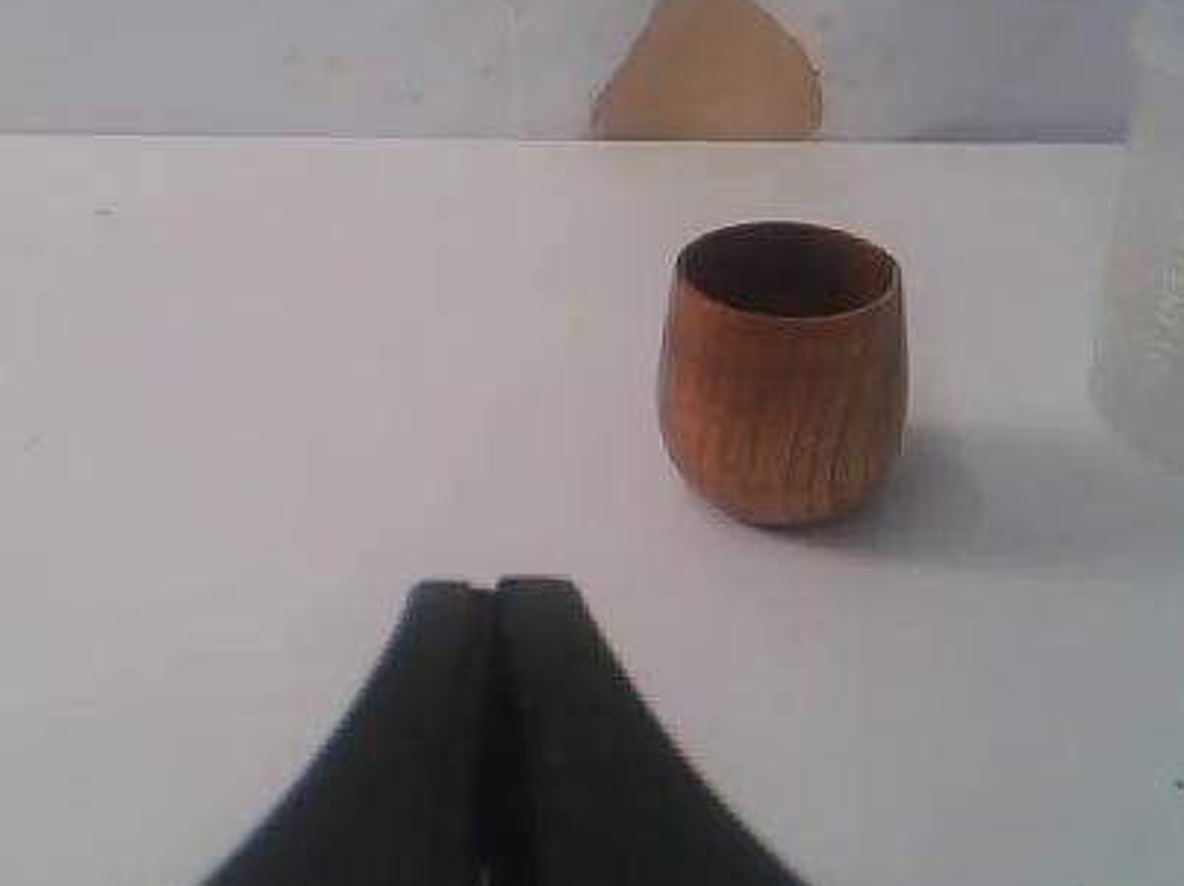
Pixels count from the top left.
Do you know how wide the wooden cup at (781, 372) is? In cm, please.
7.3
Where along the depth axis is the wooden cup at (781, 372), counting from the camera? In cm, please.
41.4
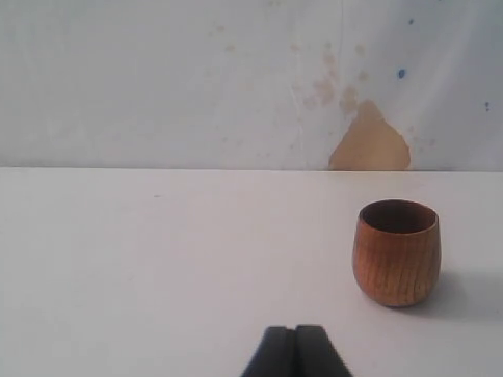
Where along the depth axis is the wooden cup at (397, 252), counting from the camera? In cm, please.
41.4
